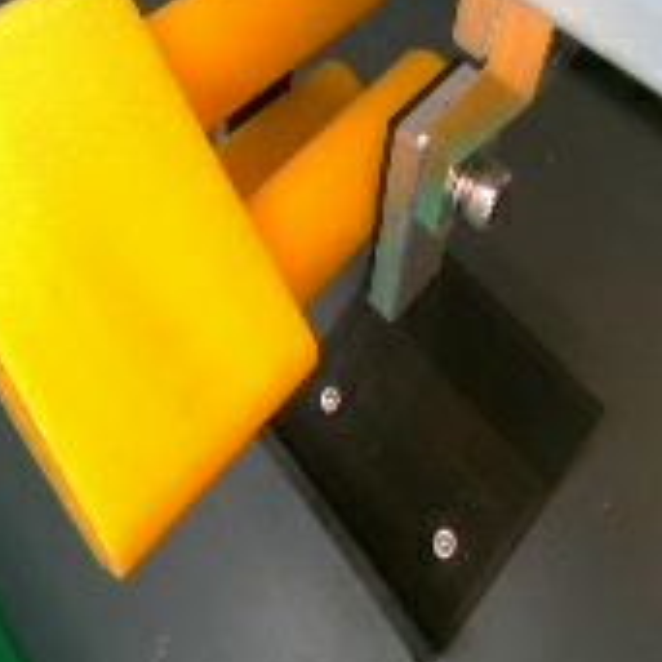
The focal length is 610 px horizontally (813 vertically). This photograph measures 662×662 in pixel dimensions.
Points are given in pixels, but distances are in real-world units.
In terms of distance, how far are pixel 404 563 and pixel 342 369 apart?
0.08 meters

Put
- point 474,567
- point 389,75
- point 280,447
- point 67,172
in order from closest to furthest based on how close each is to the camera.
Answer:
1. point 67,172
2. point 389,75
3. point 280,447
4. point 474,567

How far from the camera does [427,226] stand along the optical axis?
0.395 ft

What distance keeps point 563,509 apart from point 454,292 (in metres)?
0.09

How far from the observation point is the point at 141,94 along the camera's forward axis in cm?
9.5

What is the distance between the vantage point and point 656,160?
1.025ft

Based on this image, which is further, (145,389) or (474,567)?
(474,567)

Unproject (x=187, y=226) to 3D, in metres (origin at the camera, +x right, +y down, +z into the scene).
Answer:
(-0.023, -0.012, 0.095)

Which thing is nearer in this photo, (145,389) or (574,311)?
(145,389)

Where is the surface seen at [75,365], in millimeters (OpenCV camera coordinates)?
(-37, 4, 84)

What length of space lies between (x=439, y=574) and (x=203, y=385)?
0.21m

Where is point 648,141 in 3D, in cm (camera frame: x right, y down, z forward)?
(15.9, -7.2, 31.6)

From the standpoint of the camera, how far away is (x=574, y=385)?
260 mm

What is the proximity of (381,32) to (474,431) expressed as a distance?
191 mm

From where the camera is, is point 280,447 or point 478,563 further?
point 478,563

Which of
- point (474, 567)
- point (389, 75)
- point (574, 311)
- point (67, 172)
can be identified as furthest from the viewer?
point (574, 311)

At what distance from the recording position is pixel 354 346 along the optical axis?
1.040 ft

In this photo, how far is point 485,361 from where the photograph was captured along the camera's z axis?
0.28m

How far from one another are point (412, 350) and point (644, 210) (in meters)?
0.12

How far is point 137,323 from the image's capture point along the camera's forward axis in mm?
89

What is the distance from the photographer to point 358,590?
295 millimetres

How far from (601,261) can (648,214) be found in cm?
2.8

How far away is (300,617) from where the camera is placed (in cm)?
29.7
